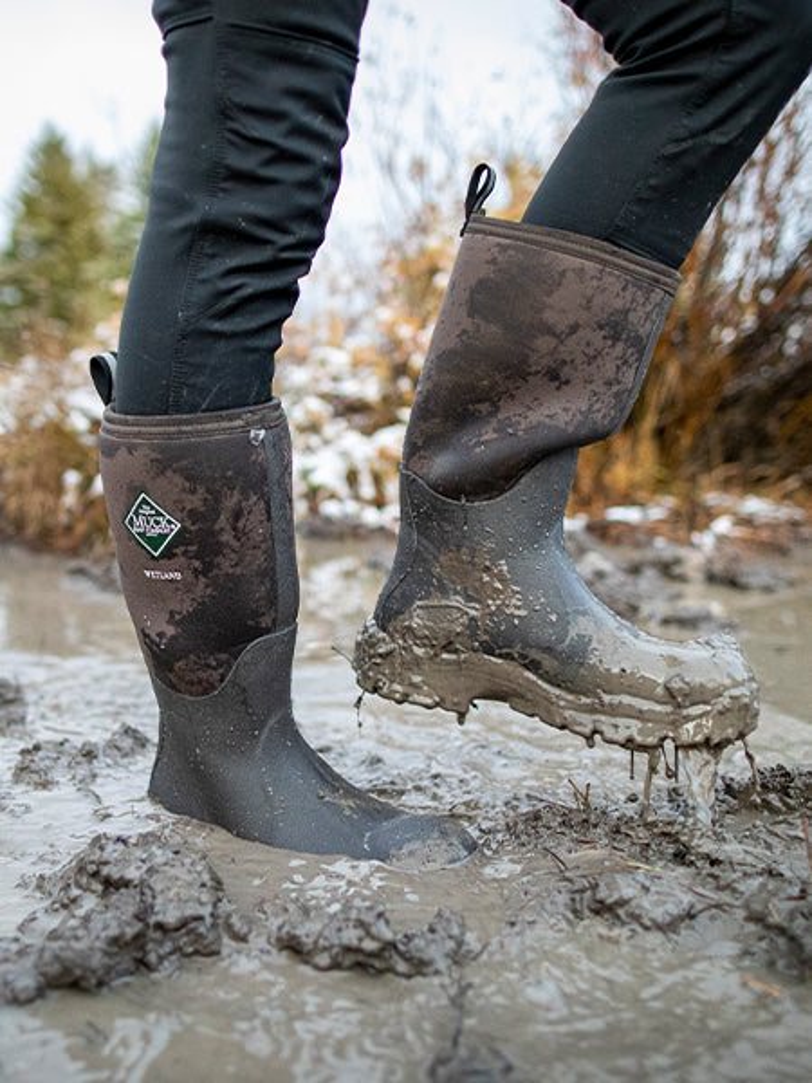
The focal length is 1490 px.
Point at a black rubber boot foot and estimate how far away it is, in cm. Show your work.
Pixel: (280, 775)
Edges: (157, 699), (457, 861)
Span in the image = √((457 − 157)² + (861 − 699)²) = 341 px
Actual span ≈ 25.9 cm
Distance from the camera = focal length × actual span ÷ span in the image = 1490 × 25.9 ÷ 341 = 113.2 cm
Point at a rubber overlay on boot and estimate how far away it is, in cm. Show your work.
Pixel: (535, 630)
Edges: (394, 565), (751, 728)
Span in the image = √((751 − 394)² + (728 − 565)²) = 392 px
Actual span ≈ 29.8 cm
Distance from the camera = focal length × actual span ÷ span in the image = 1490 × 29.8 ÷ 392 = 113.3 cm
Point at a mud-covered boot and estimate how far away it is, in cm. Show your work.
Pixel: (511, 499)
Edges: (506, 222), (560, 726)
Span in the image = √((560 − 506)² + (726 − 222)²) = 507 px
Actual span ≈ 38.1 cm
Distance from the camera = focal length × actual span ÷ span in the image = 1490 × 38.1 ÷ 507 = 112.0 cm
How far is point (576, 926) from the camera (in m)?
1.00
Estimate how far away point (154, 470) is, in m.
1.07
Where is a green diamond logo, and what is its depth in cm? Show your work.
Pixel: (150, 526)
Edges: (136, 500), (165, 547)
Span in the image = √((165 − 136)² + (547 − 500)²) = 55 px
Actual span ≈ 4.0 cm
Distance from the camera = focal length × actual span ÷ span in the image = 1490 × 4.0 ÷ 55 = 108.4 cm
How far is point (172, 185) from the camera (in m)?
1.05
